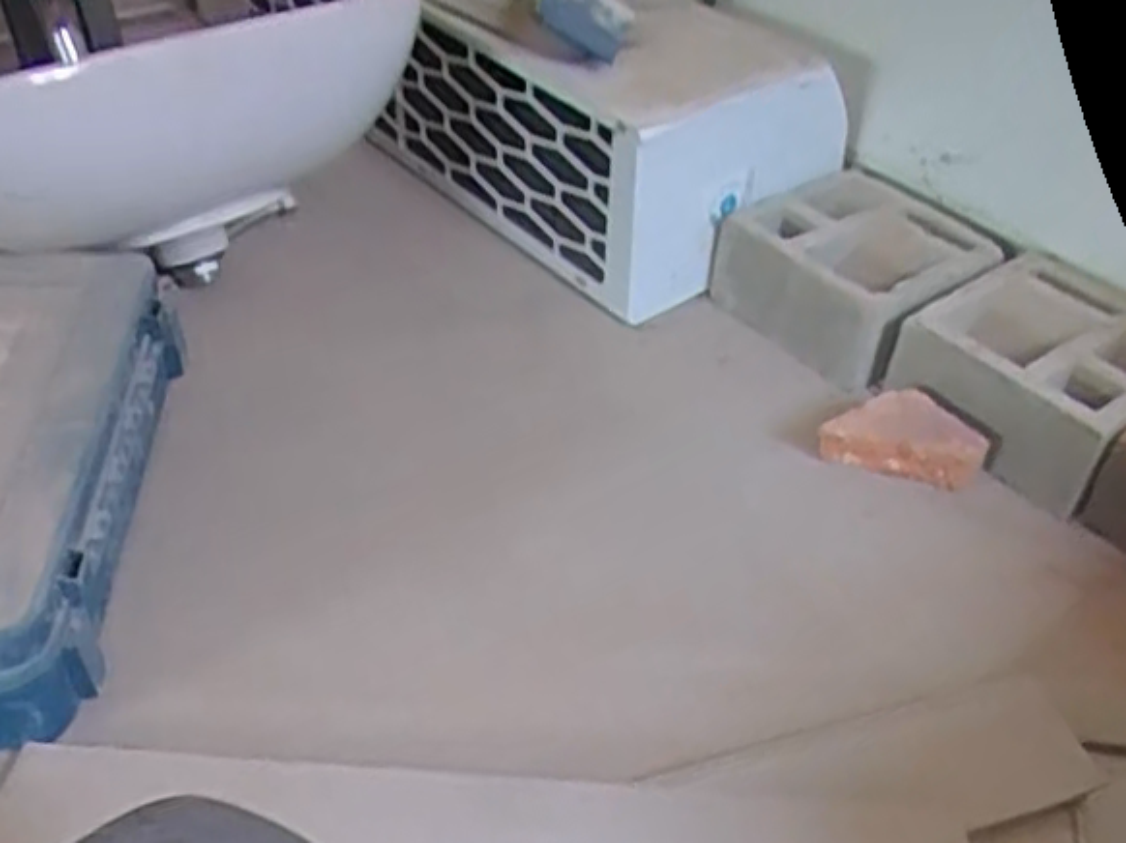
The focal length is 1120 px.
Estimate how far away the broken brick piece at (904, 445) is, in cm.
99.3
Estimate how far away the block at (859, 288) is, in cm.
115.6
